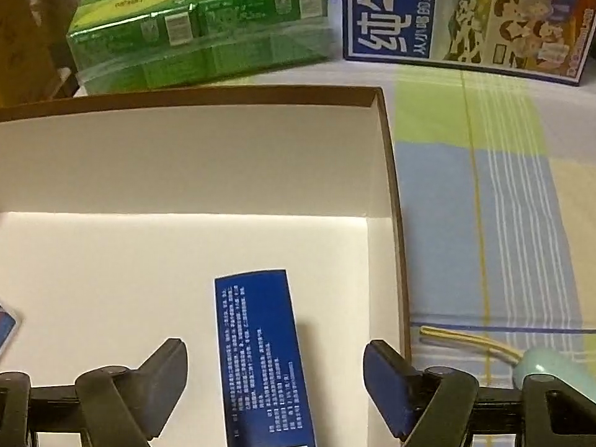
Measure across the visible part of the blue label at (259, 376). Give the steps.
Actual size: about 3.7 cm
Edge pixels: (222, 381), (302, 372)
Apparent size = sqrt((302 - 222)^2 + (381 - 372)^2) = 81 px
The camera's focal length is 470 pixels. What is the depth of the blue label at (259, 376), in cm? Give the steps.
Distance from the camera = focal length * actual size / apparent size = 470 * 3.7 / 81 = 21.5 cm
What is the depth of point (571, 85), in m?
0.43
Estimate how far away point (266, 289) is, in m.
0.24
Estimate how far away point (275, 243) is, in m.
0.34
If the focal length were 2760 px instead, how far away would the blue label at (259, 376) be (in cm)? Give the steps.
Distance from the camera = focal length * actual size / apparent size = 2760 * 3.7 / 81 = 126.1 cm
